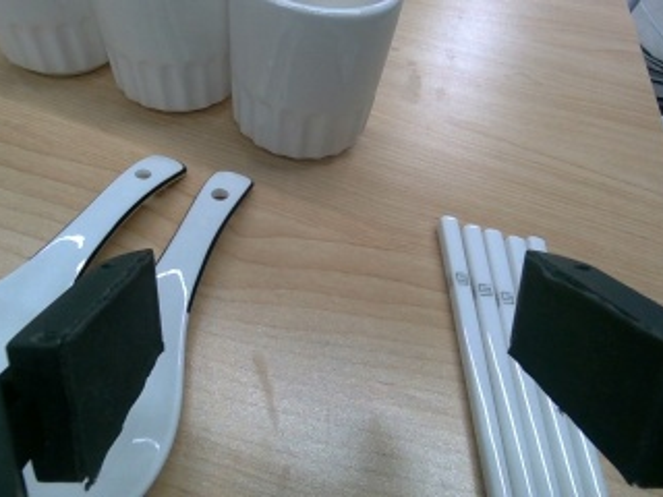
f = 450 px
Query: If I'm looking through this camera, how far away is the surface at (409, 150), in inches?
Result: 8.5 inches
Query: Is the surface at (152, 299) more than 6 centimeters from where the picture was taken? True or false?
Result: true
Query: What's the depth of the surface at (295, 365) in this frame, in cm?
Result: 14.5 centimeters
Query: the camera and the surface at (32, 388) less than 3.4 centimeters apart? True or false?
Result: false
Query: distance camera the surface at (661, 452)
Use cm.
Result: 7.0 centimeters
